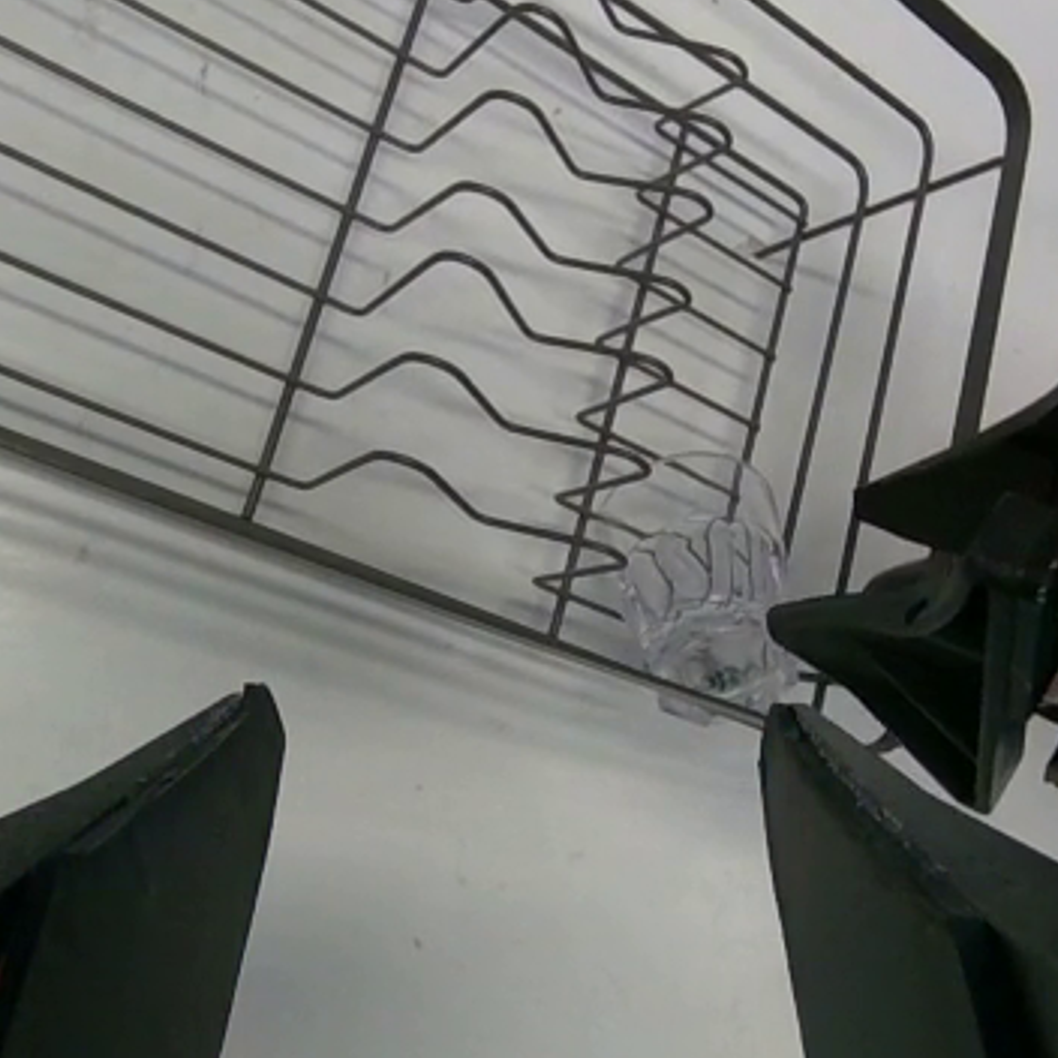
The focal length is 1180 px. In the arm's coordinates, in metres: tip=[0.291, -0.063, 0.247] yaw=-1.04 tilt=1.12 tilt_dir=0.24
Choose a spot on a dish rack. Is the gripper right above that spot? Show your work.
Dish rack: at (272, 193)
Spot straight below the gripper: (145, 745)
Gap right in the picture: about 0.027 m
Gap up in the picture: about 0.181 m
Picture right, in the arm's axes = (cos(yaw), sin(yaw)) = (cos(-1.04), sin(-1.04)) = (0.506, -0.862)
Picture up, in the arm's axes = (-sin(yaw), cos(yaw)) = (0.862, 0.506)
Move = gap right * picture right + gap up * picture up = 0.027 * (0.506, -0.862) + 0.181 * (0.862, 0.506) = (0.170, 0.068) m
Goal = tip + move = (0.291, -0.063) + (0.170, 0.068) = (0.461, 0.005) m
Distance to move = sqrt(0.170^2 + 0.068^2) = 0.183 m
Lined up (within 0.02 m)? 0.183 >= 0.02, so no
